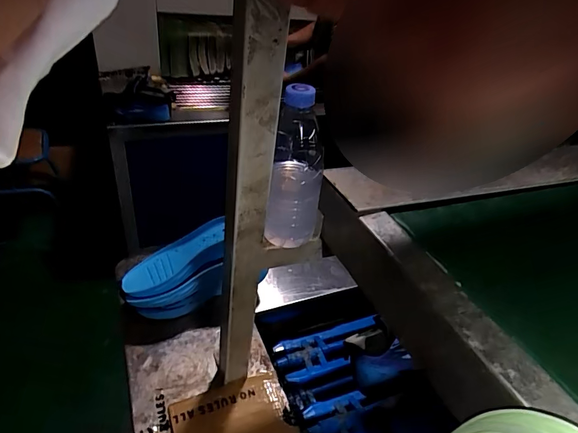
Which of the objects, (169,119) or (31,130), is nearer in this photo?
(169,119)

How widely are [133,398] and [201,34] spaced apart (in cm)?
152.2

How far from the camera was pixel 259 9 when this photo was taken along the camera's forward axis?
33.3cm

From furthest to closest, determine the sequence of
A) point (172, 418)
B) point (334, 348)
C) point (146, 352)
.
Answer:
point (334, 348) → point (146, 352) → point (172, 418)

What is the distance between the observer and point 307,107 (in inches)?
16.09

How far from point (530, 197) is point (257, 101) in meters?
0.378

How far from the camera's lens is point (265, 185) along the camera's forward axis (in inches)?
17.00

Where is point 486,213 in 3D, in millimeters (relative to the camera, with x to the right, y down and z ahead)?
(239, -3, 475)

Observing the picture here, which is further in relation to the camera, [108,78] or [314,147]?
[108,78]

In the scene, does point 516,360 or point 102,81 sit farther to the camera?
point 102,81

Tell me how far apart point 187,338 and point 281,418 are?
22.3cm

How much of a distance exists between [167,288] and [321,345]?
32.5cm

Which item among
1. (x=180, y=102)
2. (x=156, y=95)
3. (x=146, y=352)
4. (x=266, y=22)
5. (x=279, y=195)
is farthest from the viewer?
(x=180, y=102)

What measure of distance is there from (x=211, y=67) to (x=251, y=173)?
1.579 m

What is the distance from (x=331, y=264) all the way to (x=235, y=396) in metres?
0.379

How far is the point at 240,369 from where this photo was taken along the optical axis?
2.107 feet

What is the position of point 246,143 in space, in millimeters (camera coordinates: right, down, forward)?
(-43, -75, 405)

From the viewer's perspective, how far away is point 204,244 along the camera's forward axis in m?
0.768

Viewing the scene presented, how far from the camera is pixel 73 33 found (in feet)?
0.436

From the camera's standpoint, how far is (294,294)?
829mm

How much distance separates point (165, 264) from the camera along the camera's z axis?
2.449 ft

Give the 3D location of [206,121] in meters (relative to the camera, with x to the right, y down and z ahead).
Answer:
(-0.292, -0.338, 1.401)

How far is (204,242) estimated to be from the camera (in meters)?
0.768
